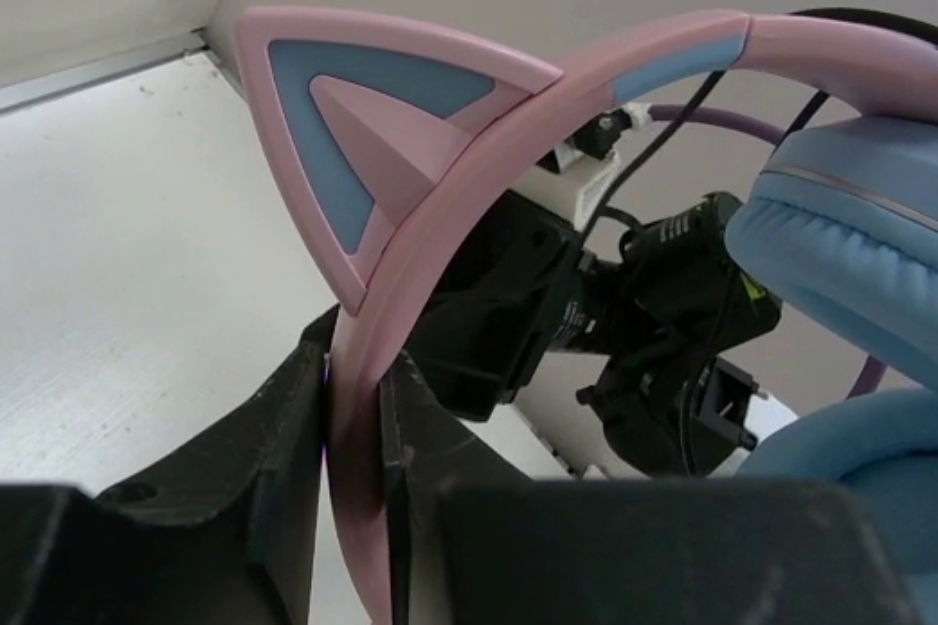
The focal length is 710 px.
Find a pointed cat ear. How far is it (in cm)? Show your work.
Position in the image: (369, 103)
Opposite edges: (248, 12), (440, 178)
Size in pixels = sqrt((440 - 248)**2 + (178 - 12)**2) = 254 px
Actual size ~ 3.9 cm
Distance from the camera = focal length * actual size / size in pixels = 710 * 3.9 / 254 = 10.9 cm
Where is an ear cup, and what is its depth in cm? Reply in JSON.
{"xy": [848, 227], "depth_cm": 12.8}
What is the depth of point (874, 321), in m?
0.130
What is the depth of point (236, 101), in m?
0.820
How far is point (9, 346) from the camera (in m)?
0.551
